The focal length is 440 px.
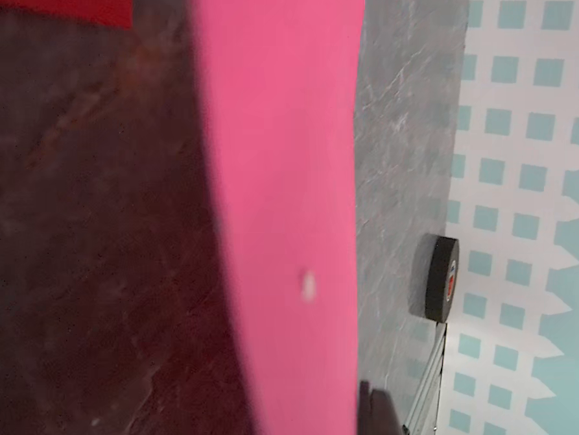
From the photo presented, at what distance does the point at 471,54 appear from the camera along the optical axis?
0.500 meters

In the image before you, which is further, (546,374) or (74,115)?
(546,374)

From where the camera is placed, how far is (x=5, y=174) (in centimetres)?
8.1

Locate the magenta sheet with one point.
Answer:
(277,136)

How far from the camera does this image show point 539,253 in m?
0.517

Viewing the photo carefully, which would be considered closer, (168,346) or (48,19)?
(48,19)

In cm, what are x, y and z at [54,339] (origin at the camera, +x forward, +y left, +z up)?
(9.6, 4.5, -2.2)

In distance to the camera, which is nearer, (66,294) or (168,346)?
(66,294)

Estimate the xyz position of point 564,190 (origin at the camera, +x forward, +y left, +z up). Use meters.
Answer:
(0.483, -0.334, 0.031)

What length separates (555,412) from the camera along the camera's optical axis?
561 millimetres

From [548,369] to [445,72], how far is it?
1.348 feet

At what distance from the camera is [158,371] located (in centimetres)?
12.3

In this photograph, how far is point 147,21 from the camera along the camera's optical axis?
0.320 feet

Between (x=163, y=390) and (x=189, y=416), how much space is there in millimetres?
17

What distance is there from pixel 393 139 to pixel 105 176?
20.4 centimetres

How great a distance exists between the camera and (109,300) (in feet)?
0.345

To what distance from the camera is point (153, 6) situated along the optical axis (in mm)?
98

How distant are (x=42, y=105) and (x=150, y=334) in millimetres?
58
